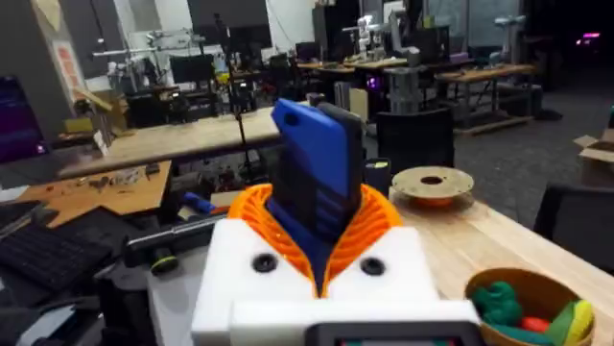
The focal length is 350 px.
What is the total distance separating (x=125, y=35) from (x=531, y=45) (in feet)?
18.932

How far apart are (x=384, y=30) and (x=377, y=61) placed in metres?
0.408

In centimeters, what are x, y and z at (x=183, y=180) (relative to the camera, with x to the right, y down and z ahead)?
(-84.9, 8.1, 233.5)

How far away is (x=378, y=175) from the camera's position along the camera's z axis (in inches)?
38.97

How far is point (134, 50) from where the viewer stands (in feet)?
14.479

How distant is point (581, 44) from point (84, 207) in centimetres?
715.3

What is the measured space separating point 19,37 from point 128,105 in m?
0.860

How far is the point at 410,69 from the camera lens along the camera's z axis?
3.739 m

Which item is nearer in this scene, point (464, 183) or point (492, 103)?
point (464, 183)

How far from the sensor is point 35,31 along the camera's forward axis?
2.700m

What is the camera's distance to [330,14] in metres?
5.579

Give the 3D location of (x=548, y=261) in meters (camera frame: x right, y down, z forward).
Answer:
(0.438, 0.174, 0.647)

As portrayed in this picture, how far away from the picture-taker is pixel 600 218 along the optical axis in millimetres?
929

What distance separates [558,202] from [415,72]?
10.173 feet

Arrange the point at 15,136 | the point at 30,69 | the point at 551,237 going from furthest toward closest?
the point at 30,69, the point at 15,136, the point at 551,237

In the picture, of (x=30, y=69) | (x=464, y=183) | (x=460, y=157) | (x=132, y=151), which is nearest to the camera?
(x=464, y=183)

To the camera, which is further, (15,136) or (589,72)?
(589,72)

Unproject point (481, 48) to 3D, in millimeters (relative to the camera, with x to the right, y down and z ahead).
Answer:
(2610, -1837, 5386)

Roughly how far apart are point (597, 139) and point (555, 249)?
8.964 ft

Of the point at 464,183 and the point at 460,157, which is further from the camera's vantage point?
the point at 460,157

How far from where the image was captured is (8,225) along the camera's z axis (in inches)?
51.15

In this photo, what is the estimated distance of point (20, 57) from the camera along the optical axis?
2.695 meters

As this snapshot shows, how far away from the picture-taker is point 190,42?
16.219 feet
